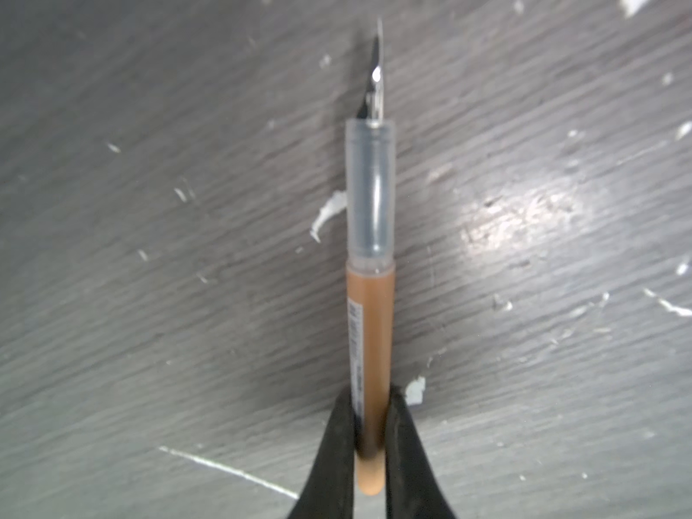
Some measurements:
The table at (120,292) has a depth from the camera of 8.9 centimetres.
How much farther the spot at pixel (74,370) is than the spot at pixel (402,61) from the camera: 4.5 centimetres.
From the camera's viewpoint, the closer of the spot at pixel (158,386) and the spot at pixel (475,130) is the spot at pixel (475,130).
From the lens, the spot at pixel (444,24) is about 5.5 centimetres away.
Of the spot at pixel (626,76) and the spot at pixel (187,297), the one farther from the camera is the spot at pixel (187,297).
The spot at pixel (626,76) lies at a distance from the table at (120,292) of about 13.5 centimetres.
